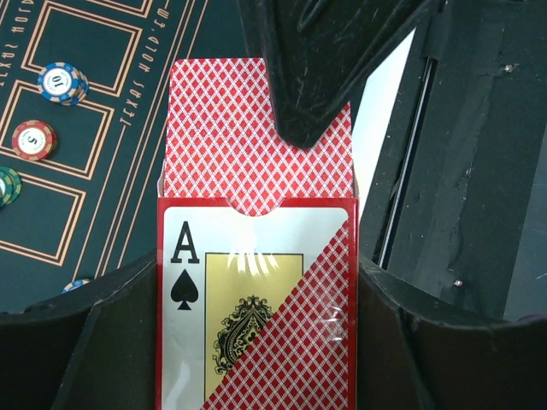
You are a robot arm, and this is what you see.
Q: Estimate how far from the lens the surface at <344, 57> is.
[a] 186 mm
[b] 95 mm
A: [b] 95 mm
Q: How far into the scene is the surface at <37, 208>, counting from the camera?
[a] 340 mm
[b] 195 mm
A: [a] 340 mm
Q: Work out how far the surface at <402, 84> is from the camera's viewpoint.
[a] 365 mm
[b] 757 mm
A: [a] 365 mm
Q: From where the camera is, is the surface at <517, 199> the more distant one compared to the surface at <160, 346>?
[a] No
[b] Yes
A: [b] Yes
Q: Between the surface at <402, 84> and the surface at <167, 54>, how far is it?
[a] 120 mm
[b] 257 mm
[c] 175 mm
[d] 376 mm
A: [b] 257 mm
